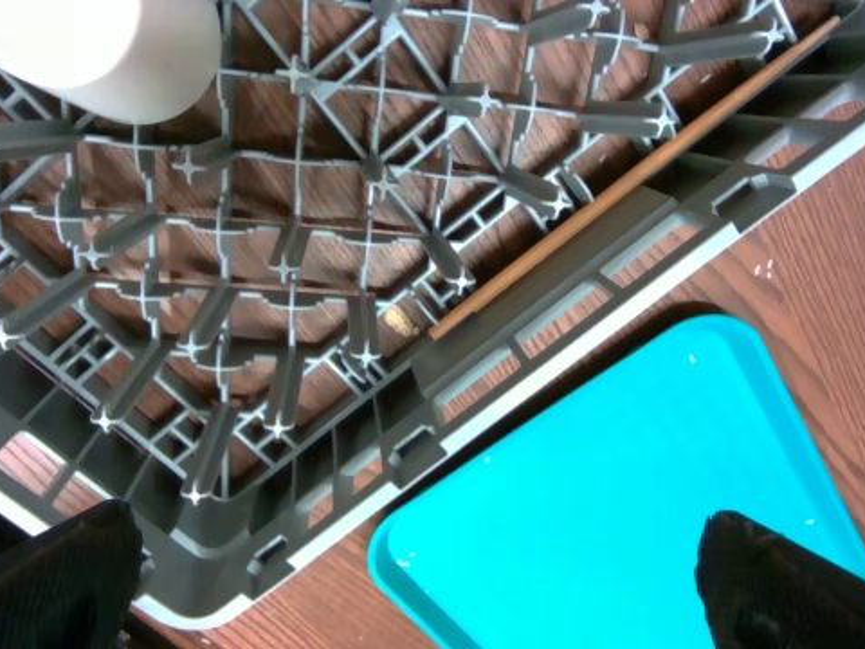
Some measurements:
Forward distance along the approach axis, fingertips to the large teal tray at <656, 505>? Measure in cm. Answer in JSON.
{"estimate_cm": 25.6}

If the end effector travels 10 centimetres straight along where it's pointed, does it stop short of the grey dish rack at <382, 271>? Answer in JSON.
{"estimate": true}

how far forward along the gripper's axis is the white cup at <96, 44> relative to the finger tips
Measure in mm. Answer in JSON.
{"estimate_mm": 129}

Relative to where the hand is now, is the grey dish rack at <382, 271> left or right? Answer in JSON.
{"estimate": "left"}

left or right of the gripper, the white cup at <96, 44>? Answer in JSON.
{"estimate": "left"}

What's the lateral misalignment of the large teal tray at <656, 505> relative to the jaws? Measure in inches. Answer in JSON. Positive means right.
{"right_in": 6.8}

